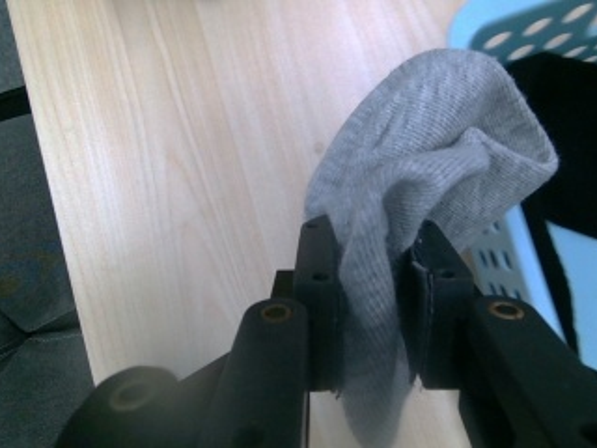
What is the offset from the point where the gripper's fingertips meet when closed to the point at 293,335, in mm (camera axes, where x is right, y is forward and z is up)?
(-18, -47, -11)

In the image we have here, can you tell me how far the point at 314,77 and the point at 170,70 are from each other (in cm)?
8.2

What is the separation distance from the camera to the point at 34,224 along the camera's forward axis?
33.8cm

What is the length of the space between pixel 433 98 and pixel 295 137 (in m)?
0.133

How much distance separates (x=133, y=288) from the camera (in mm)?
225

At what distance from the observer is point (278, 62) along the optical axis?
0.739ft

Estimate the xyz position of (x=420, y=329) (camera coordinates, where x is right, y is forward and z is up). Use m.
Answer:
(0.024, 0.077, -0.020)

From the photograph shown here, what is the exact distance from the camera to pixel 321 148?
0.217m

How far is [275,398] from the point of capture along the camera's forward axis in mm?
52

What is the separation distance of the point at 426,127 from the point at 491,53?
81mm

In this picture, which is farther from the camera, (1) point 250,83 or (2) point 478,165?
(1) point 250,83

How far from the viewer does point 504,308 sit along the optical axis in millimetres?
69

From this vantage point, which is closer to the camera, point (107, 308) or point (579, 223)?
point (579, 223)

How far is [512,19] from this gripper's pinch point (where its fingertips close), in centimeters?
9.5

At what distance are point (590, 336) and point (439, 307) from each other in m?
0.165

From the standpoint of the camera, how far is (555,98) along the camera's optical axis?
0.183m

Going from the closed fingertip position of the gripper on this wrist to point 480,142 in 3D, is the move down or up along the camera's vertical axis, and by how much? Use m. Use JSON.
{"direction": "up", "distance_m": 0.026}

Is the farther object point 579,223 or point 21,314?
point 21,314

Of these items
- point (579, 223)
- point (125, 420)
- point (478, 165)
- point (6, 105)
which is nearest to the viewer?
point (125, 420)

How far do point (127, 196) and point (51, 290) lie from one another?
18.9 centimetres

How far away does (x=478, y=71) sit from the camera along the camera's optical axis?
91mm

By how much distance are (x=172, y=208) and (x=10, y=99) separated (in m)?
0.340

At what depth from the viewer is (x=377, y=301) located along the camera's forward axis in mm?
81

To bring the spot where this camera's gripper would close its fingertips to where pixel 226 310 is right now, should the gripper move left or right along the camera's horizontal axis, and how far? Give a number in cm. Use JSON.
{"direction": "left", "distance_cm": 5.5}

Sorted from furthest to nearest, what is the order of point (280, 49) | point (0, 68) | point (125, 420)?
point (0, 68)
point (280, 49)
point (125, 420)

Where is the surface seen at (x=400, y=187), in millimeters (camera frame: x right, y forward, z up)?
(22, 86, 8)

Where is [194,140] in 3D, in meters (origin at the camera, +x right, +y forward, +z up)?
(-0.056, 0.227, 0.046)
